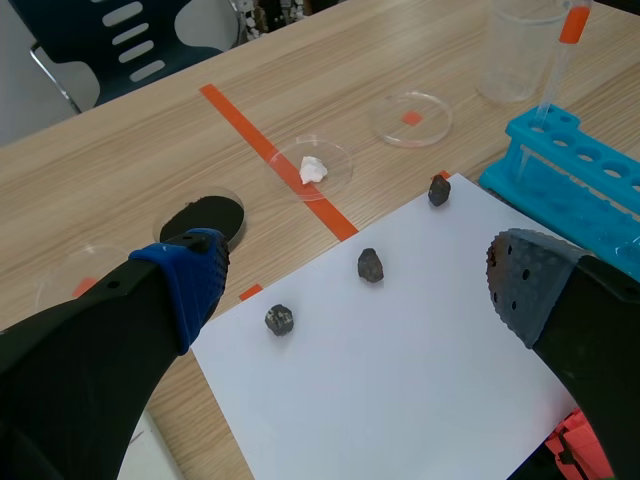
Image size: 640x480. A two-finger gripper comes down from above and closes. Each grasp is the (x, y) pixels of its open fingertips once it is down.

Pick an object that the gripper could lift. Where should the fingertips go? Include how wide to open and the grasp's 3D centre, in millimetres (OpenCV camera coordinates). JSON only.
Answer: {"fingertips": [[292, 174], [337, 171]], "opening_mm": 47, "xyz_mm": [-9, -76, 403]}

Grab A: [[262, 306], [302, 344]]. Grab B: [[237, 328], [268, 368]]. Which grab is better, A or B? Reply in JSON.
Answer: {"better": "A", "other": "misses"}

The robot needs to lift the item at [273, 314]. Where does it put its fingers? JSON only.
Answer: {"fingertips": [[266, 309], [297, 340]]}

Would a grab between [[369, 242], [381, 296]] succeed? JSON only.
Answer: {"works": true}

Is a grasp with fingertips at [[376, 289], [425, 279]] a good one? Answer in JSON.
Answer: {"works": false, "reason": "misses"}

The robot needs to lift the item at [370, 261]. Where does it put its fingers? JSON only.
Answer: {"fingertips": [[345, 271], [393, 266]]}

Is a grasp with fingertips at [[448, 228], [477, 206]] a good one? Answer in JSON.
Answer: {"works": false, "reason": "misses"}

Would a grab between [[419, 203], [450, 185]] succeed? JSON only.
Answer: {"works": true}

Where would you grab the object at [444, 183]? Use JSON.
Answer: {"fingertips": [[416, 192], [460, 200]]}

